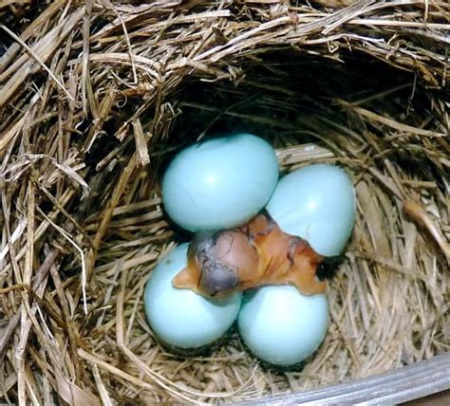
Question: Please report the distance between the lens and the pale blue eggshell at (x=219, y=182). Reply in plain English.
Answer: About 306mm from the camera.

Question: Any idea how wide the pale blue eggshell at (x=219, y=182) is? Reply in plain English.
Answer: I'd say 21mm.

